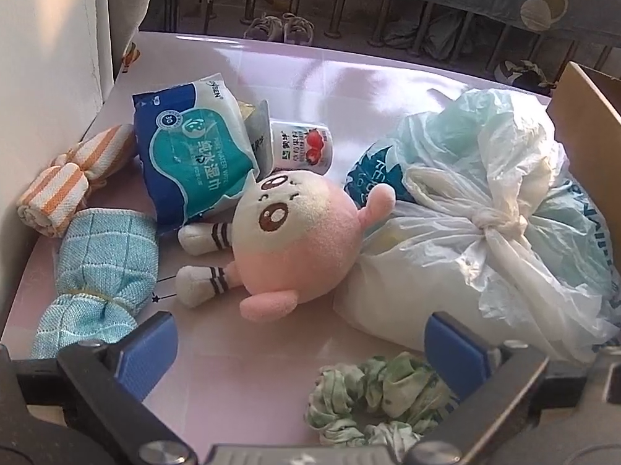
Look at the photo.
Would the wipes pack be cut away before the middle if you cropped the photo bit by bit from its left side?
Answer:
yes
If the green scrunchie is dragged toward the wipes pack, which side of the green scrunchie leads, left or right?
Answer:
left
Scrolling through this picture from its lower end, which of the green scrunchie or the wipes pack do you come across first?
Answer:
the green scrunchie
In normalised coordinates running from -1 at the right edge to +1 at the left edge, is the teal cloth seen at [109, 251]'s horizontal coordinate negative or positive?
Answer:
positive
